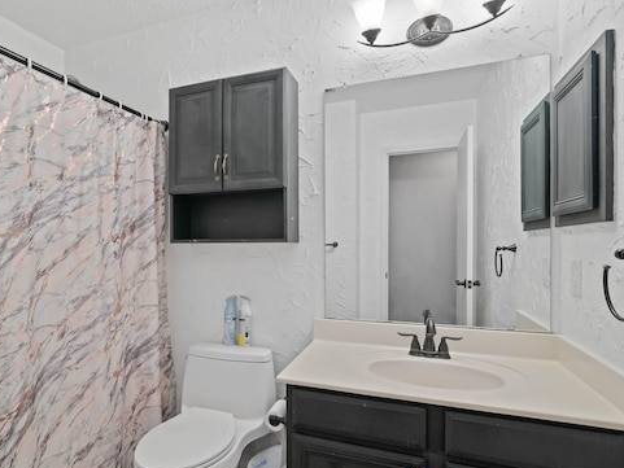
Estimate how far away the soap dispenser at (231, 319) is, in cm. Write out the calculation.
Edge pixels: (230, 295), (230, 345)
Physical size ≈ 24.7 cm
Apparent size = 345 - 295 = 50 px
Focal length ≈ 410 px
Distance = focal length × physical size / apparent size = 410 × 24.7 / 50 = 202.5 cm
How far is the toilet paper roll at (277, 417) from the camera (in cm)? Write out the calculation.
Edge pixels: (279, 399), (275, 432)
Physical size ≈ 12.8 cm
Apparent size = √((279 - 275)² + (432 - 399)²) = 33 px
Distance = focal length × physical size / apparent size = 410 × 12.8 / 33 = 159.0 cm
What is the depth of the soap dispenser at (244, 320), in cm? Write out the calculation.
Edge pixels: (245, 296), (243, 346)
Physical size ≈ 24.8 cm
Apparent size = √((245 - 243)² + (346 - 296)²) = 50 px
Distance = focal length × physical size / apparent size = 410 × 24.8 / 50 = 203.4 cm
